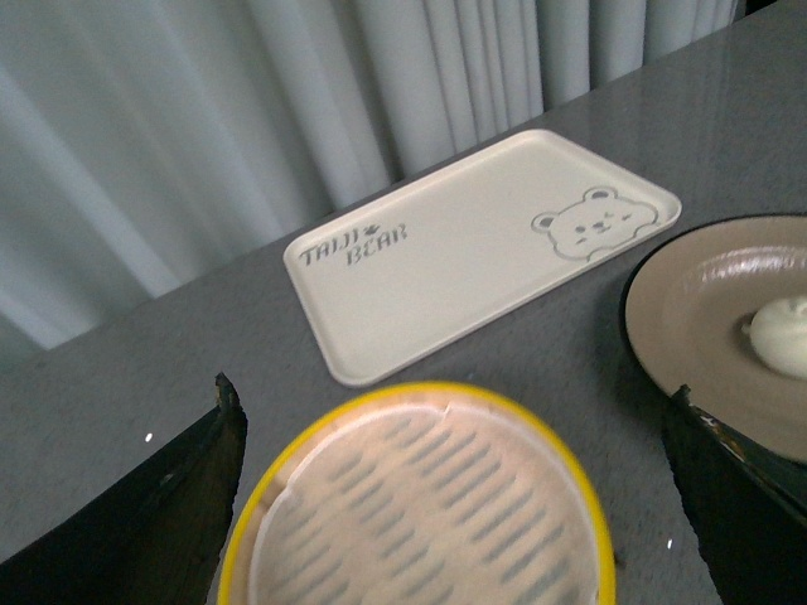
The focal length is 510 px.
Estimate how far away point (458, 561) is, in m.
0.297
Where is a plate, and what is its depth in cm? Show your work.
Pixel: (430, 492)
Edge pixels: (252, 494), (594, 494)
Size in pixels = 594 − 252 = 342 px
Real size ≈ 20.7 cm
Distance from the camera = focal length × real size ÷ size in pixels = 510 × 20.7 ÷ 342 = 30.9 cm
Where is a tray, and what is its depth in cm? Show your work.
Pixel: (405, 274)
Edge pixels: (310, 322), (619, 168)
Size in pixels = √((619 − 310)² + (322 − 168)²) = 345 px
Real size ≈ 38.8 cm
Distance from the camera = focal length × real size ÷ size in pixels = 510 × 38.8 ÷ 345 = 57.4 cm
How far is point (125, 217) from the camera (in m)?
0.576
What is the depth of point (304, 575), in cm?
31.3
